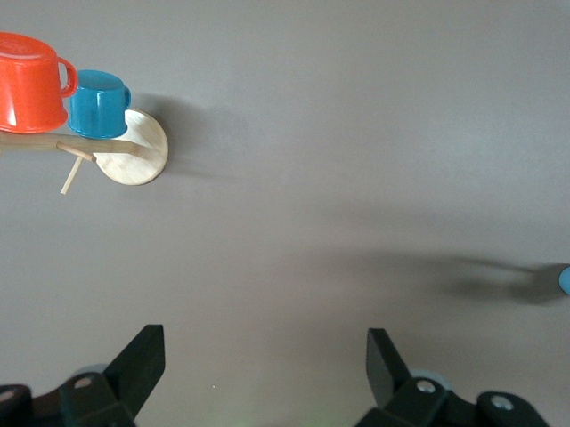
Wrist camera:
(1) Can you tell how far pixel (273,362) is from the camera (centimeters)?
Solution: 67.7
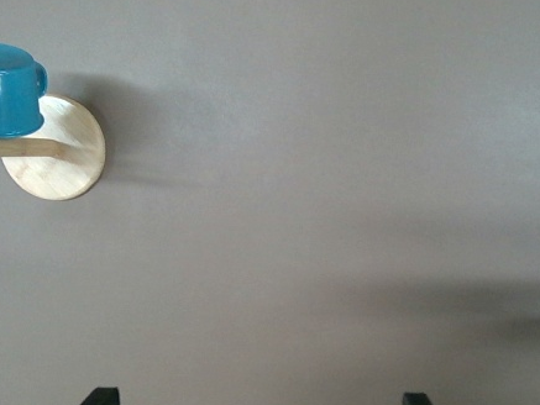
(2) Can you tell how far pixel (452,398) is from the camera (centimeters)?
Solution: 63.1
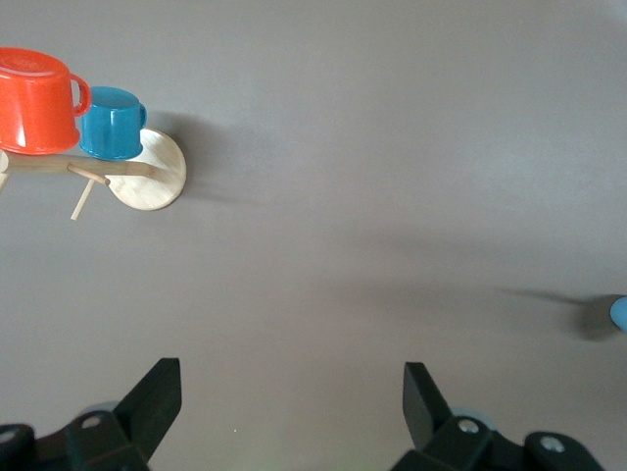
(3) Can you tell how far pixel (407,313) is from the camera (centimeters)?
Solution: 65.2
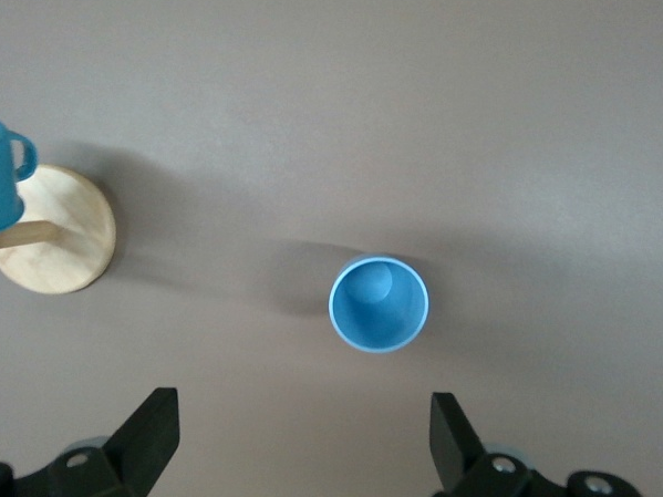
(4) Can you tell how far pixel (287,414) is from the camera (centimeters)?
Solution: 46.8
